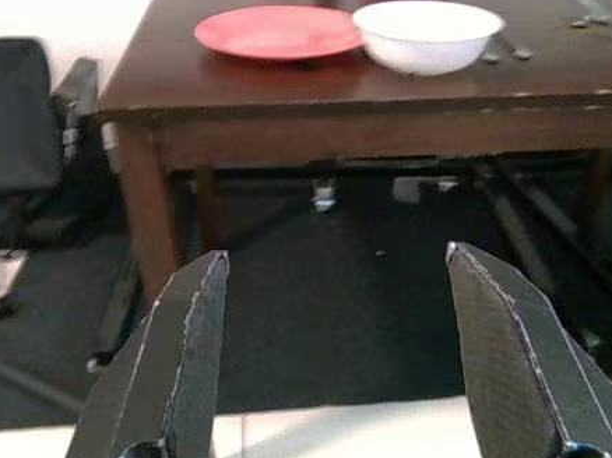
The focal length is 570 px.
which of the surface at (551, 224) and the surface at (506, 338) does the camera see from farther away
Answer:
I'd go with the surface at (551, 224).
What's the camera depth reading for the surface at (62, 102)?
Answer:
It's 1143 mm away.
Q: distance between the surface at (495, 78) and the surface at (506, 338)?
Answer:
It comes to 533 mm.
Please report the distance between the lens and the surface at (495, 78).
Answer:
The surface at (495, 78) sits about 564 mm away.
